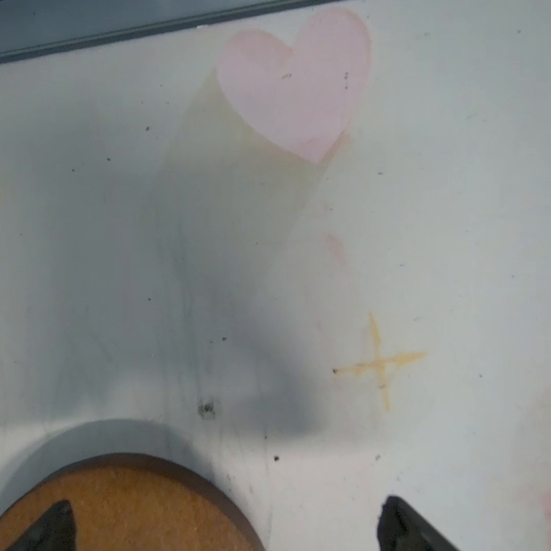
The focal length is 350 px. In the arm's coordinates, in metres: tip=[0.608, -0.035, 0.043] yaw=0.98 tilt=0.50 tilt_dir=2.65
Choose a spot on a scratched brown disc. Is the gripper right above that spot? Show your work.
Scratched brown disc: pixel (164, 537)
Where the gripper would land: (227, 466)
Offset right in the image: about -0.020 m
Offset up in the image: about -0.018 m
Image right, in the arm's axes = (cos(yaw), sin(yaw)) = (cos(0.98), sin(0.98)) = (0.557, 0.830)
Image up, in the arm's axes = (-sin(yaw), cos(yaw)) = (-0.830, 0.557)
Move = offset right * image right + offset up * image up = -0.020 * (0.557, 0.830) + (-0.018) * (-0.830, 0.557) = (0.004, -0.027) m
Goal = tip + move = (0.608, -0.035) + (0.004, -0.027) = (0.612, -0.062) m
Length of the move = sqrt(0.004^2 + (-0.027)^2) = 0.027 m
Lined up (within 0.02 m)? 0.027 >= 0.02, so no
